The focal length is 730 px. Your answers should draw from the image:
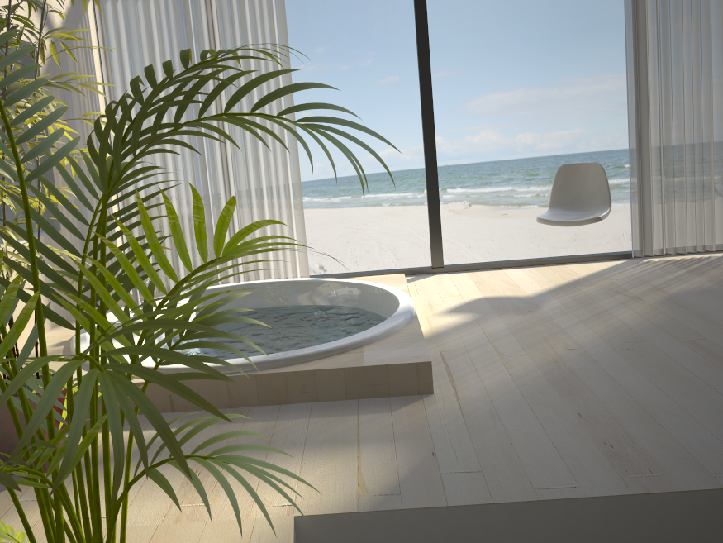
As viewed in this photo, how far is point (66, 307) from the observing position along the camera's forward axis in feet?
3.60

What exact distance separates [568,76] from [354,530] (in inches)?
539

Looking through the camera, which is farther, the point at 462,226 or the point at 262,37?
the point at 462,226

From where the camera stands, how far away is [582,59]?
1411 cm

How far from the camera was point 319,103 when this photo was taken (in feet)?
3.85

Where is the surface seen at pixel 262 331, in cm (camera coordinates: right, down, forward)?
(-50, 30, 371)

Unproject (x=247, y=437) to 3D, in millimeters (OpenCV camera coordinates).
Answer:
(-381, 552, 2467)

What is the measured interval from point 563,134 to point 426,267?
10543mm

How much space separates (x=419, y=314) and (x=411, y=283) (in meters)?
0.76

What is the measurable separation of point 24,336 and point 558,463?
2467mm

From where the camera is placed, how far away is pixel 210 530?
191cm

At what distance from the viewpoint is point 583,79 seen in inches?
558

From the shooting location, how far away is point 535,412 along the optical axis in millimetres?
2502

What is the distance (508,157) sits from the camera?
1474cm

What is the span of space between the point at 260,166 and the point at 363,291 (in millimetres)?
1187

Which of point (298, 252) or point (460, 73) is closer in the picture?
point (298, 252)

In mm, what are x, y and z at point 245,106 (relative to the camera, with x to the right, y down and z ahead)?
(-734, -1048, 4566)

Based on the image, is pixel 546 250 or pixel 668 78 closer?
pixel 668 78

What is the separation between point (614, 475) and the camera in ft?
6.69

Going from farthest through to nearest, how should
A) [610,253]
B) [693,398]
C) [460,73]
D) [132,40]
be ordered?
1. [460,73]
2. [610,253]
3. [132,40]
4. [693,398]

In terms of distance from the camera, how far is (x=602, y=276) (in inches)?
174

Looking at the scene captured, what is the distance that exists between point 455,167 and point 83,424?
14421 millimetres

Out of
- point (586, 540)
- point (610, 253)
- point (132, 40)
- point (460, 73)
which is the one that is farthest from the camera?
point (460, 73)
